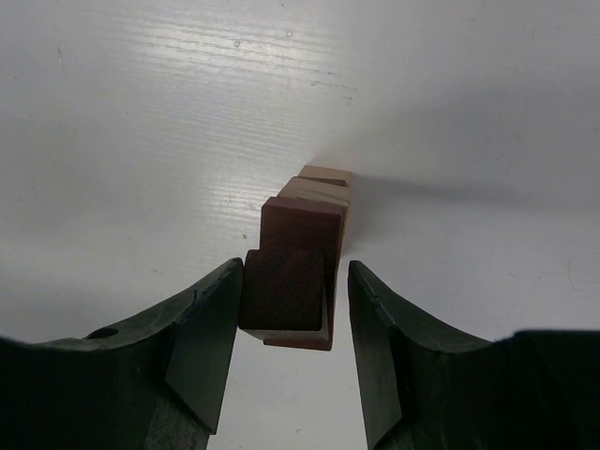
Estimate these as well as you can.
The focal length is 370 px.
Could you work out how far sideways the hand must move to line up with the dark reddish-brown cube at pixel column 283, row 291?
Left: 0.3 cm.
